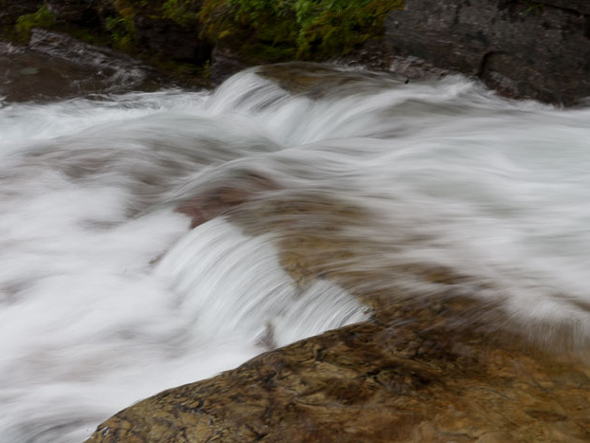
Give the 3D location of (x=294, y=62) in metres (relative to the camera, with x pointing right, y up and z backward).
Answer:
(-0.01, 1.54, -7.27)

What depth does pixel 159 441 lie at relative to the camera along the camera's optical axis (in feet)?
6.66

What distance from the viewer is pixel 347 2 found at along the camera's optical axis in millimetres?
7971

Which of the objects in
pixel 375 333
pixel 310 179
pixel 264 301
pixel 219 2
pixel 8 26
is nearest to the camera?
pixel 375 333

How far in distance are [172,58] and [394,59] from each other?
3.16 meters

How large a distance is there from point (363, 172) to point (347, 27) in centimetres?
339

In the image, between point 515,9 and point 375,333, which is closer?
point 375,333

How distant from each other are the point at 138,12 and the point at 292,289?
23.5 feet

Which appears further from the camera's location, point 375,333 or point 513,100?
point 513,100

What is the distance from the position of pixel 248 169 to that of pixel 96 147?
1.69 meters

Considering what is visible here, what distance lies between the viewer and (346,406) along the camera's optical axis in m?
2.07

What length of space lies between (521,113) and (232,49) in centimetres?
364

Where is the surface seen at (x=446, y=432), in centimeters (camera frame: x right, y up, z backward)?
(40, -55, -197)

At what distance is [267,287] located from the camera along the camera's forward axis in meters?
3.08

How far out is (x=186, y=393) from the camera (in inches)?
86.5

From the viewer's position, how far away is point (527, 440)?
6.41ft

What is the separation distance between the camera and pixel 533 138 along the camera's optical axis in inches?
200

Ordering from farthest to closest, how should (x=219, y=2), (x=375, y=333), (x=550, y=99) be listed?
(x=219, y=2)
(x=550, y=99)
(x=375, y=333)

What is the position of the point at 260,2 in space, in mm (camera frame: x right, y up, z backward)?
(-381, 2442, -8368)

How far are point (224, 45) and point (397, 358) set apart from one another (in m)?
6.51

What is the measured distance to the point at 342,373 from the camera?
2211 millimetres

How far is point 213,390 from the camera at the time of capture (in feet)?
7.18
